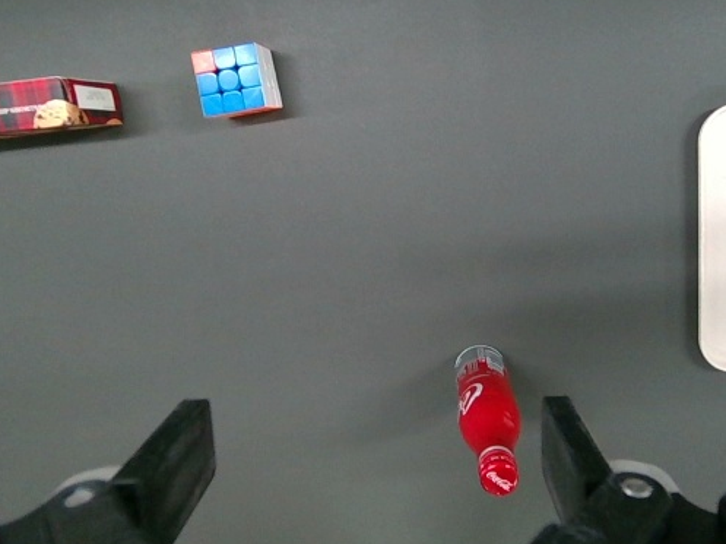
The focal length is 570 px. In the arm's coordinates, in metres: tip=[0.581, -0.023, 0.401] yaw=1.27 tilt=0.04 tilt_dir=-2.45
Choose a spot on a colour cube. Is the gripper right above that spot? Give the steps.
Colour cube: at (237, 79)
Going straight down, the gripper lands at: (413, 213)
Offset right in the image ~ -0.148 m
Offset up in the image ~ 0.125 m
Image right, in the arm's axes = (cos(yaw), sin(yaw)) = (cos(1.27), sin(1.27)) = (0.296, 0.955)
Image up, in the arm's axes = (-sin(yaw), cos(yaw)) = (-0.955, 0.296)
Move = offset right * image right + offset up * image up = -0.148 * (0.296, 0.955) + 0.125 * (-0.955, 0.296) = (-0.163, -0.104) m
Target = tip + move = (0.581, -0.023) + (-0.163, -0.104) = (0.418, -0.127) m
Distance to move = sqrt((-0.163)**2 + (-0.104)**2) = 0.193 m
Lined up (within 0.02 m)? 0.193 >= 0.02, so no
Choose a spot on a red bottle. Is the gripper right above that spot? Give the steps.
Red bottle: at (487, 418)
Going straight down, the gripper lands at: (413, 213)
Offset right in the image ~ 0.062 m
Offset up in the image ~ -0.152 m
Image right, in the arm's axes = (cos(yaw), sin(yaw)) = (cos(1.27), sin(1.27)) = (0.296, 0.955)
Image up, in the arm's axes = (-sin(yaw), cos(yaw)) = (-0.955, 0.296)
Move = offset right * image right + offset up * image up = 0.062 * (0.296, 0.955) + (-0.152) * (-0.955, 0.296) = (0.164, 0.014) m
Target = tip + move = (0.581, -0.023) + (0.164, 0.014) = (0.745, -0.009) m
Distance to move = sqrt(0.164**2 + 0.014**2) = 0.165 m
Lined up (within 0.02 m)? 0.165 >= 0.02, so no
